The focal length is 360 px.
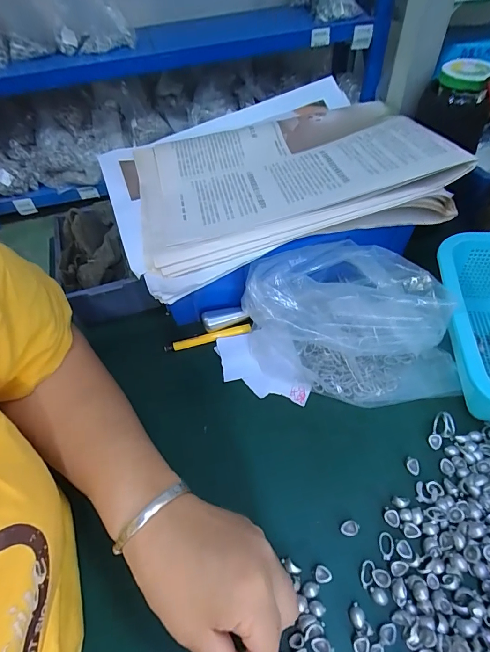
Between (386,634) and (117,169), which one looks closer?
(386,634)

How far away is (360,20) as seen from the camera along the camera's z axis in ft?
4.756

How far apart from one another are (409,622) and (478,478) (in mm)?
114

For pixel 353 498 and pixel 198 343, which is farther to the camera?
pixel 198 343

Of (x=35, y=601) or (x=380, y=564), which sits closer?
(x=35, y=601)

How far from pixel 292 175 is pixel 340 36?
1.574 meters

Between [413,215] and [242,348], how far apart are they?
19.8 centimetres

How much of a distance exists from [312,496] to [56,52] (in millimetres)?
2479

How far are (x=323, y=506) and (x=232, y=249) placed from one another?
21.8 centimetres

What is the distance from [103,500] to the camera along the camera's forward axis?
0.721ft

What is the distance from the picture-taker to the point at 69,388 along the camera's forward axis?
0.848 ft

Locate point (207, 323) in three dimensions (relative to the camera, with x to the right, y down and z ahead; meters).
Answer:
(-0.039, -0.002, 0.374)

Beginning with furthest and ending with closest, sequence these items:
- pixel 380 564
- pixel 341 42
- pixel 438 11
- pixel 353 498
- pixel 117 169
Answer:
pixel 341 42, pixel 117 169, pixel 438 11, pixel 353 498, pixel 380 564

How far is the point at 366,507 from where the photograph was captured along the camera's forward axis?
0.882ft

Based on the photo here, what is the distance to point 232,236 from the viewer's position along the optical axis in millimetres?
303

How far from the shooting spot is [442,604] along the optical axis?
0.226 m

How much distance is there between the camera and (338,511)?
0.269 metres

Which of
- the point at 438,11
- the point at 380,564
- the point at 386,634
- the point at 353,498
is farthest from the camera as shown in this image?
the point at 438,11

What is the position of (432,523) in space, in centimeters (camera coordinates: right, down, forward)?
(13.8, 14.5, 25.4)

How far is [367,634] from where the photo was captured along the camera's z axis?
0.219 metres

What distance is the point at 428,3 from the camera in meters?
0.329

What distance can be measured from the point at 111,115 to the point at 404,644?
2416 mm

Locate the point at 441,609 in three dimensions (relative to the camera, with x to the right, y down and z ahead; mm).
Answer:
(129, 187, 224)
